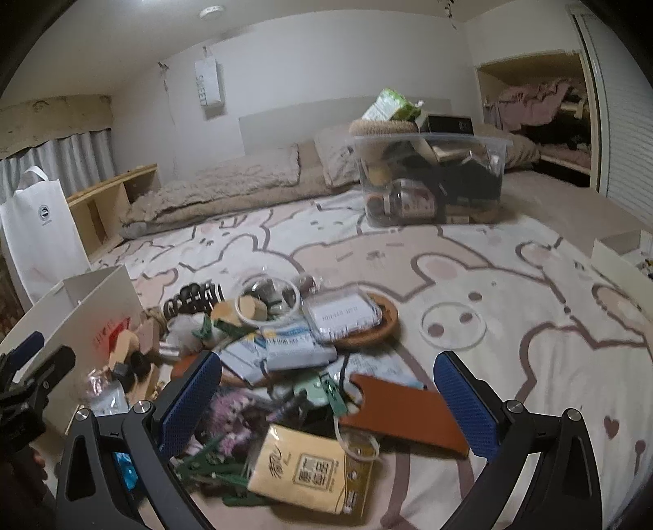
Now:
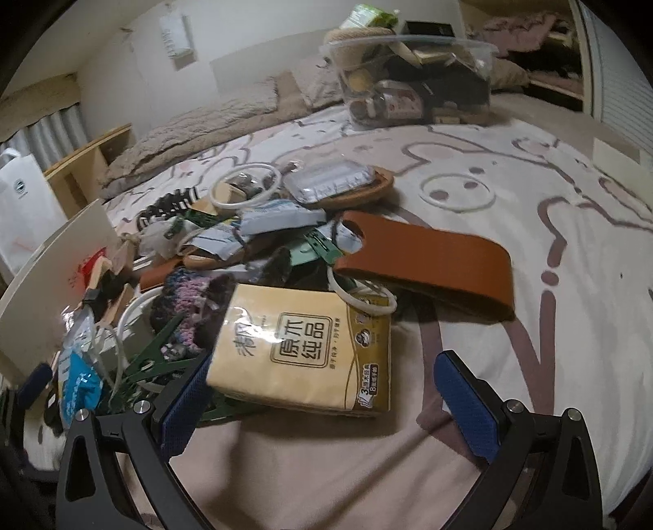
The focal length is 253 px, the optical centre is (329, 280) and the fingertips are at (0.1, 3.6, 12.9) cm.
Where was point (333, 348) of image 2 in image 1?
[332, 480]
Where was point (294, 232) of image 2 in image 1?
[310, 368]
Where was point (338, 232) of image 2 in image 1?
[345, 376]
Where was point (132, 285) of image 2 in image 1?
[157, 365]
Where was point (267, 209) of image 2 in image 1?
[288, 339]
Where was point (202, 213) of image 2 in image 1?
[228, 324]
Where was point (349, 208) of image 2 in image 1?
[356, 350]
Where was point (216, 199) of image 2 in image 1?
[241, 313]
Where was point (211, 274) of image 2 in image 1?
[239, 392]
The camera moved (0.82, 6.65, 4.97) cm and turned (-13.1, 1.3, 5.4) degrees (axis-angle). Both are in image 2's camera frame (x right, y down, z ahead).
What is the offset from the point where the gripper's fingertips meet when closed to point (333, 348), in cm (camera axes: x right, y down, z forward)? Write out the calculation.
Match in image 1: (332, 480)
Lens distortion: too large to triangulate
Depth by eye: about 9.6 cm
Right of the camera = (x - centre x) * depth / focal length = (333 - 329) * 9.6 / 253 = 0.2 cm
Down from the camera = (y - centre y) * depth / focal length = (348 - 280) * 9.6 / 253 = 2.6 cm
From the fingertips = (right, down, depth) - fingertips = (0.2, 2.6, 9.6) - (0.1, 3.6, 12.9) = (0.1, -1.0, -3.3) cm
If I closed now, would that point be between the fingertips? no
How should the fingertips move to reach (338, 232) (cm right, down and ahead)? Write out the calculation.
Match in image 1: (345, 376)
Lens distortion: too large to triangulate
Depth by eye: about 17.3 cm
Right of the camera = (x - centre x) * depth / focal length = (338 - 329) * 17.3 / 253 = 0.6 cm
Down from the camera = (y - centre y) * depth / focal length = (232 - 280) * 17.3 / 253 = -3.3 cm
From the fingertips = (right, down, depth) - fingertips = (0.6, -3.3, 17.3) - (0.1, 3.6, 12.9) = (0.5, -6.9, 4.4) cm
If I closed now, would that point be between the fingertips? no
